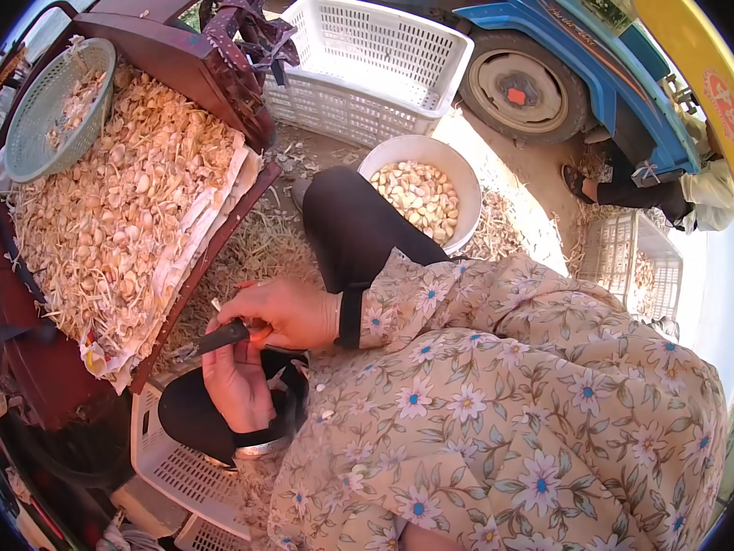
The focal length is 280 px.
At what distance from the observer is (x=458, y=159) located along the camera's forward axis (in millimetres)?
572

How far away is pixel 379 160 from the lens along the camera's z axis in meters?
0.604

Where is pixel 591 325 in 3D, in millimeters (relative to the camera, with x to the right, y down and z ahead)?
(149, 32, 142)

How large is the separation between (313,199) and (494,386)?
0.330 metres

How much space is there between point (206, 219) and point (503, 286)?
1.280 feet

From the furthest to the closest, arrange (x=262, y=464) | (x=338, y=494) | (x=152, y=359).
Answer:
(x=152, y=359) → (x=262, y=464) → (x=338, y=494)

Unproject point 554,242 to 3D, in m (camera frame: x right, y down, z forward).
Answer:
(0.688, -0.123, 0.867)

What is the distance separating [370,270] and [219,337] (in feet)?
0.665

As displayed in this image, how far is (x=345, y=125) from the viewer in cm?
72.0

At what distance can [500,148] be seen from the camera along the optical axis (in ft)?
2.879

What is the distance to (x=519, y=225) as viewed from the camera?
2.754ft

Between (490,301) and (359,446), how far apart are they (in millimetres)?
161

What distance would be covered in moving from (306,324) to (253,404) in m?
0.114

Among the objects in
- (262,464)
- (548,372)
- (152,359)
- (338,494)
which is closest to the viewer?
(548,372)

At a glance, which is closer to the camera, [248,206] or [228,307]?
[228,307]

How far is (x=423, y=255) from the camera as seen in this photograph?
395 mm

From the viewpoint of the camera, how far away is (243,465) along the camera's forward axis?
0.788ft

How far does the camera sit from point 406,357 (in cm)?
22.8

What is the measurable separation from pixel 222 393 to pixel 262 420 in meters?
0.053

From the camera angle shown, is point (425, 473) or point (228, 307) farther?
point (228, 307)

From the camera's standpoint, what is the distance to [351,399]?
0.224 metres

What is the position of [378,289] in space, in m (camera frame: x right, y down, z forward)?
(0.012, 0.014, 0.287)
